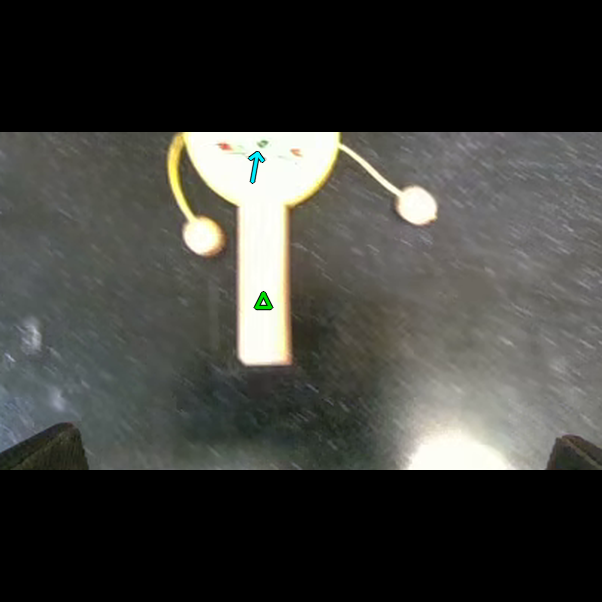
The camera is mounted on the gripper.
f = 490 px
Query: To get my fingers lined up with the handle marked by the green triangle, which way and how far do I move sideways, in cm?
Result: 1.9 cm to the left
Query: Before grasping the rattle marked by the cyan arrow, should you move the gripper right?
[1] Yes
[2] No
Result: 2
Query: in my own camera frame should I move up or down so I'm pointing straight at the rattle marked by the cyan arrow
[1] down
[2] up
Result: 2
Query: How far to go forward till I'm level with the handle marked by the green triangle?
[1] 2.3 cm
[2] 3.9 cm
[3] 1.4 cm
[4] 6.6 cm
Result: 4
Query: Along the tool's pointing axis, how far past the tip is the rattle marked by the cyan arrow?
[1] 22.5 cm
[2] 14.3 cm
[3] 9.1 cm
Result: 3
